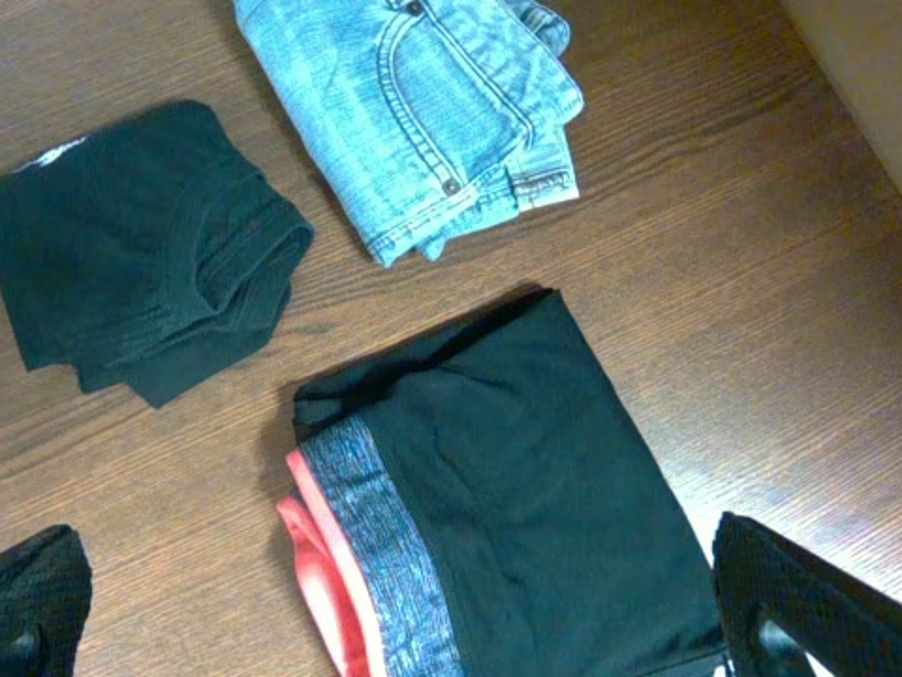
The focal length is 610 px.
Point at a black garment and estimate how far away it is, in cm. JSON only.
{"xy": [145, 236], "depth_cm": 33.8}
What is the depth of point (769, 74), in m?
0.41
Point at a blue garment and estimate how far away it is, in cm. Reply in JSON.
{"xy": [429, 93], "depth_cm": 35.1}
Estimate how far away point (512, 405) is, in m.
0.34
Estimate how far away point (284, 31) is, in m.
0.35
